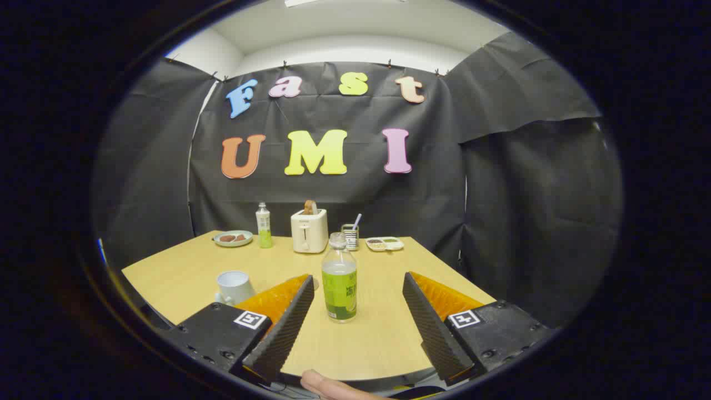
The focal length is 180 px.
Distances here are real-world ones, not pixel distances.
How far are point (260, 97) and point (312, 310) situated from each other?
1359 mm

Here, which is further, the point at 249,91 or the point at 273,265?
the point at 249,91

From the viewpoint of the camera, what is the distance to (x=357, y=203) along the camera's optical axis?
967 millimetres

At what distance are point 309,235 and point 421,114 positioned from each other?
1038 millimetres

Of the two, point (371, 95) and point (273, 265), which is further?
point (371, 95)

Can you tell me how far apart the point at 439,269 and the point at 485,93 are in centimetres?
108.6

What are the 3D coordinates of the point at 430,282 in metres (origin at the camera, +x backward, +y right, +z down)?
(-0.119, 0.054, 0.070)

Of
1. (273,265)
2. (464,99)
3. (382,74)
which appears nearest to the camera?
(273,265)

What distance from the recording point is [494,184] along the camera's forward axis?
75.3 cm

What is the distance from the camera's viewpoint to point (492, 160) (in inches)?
29.11

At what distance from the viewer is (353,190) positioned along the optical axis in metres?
0.96

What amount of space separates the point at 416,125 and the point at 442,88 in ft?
1.74

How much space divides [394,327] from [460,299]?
0.837ft

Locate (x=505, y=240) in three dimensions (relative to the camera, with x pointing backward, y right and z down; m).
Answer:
(-0.672, 0.744, 0.215)

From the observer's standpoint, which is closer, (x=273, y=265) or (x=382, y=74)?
(x=273, y=265)

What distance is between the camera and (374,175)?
38.21 inches

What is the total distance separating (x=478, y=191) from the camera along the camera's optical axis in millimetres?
882

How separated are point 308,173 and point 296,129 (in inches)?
12.90

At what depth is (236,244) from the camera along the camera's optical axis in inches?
25.12

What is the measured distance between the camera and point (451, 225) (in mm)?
1003

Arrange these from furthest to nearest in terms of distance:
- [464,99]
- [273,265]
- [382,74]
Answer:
[382,74]
[464,99]
[273,265]

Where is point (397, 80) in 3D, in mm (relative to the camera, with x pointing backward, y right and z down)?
(-955, 263, -1006)

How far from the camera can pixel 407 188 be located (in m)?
1.00
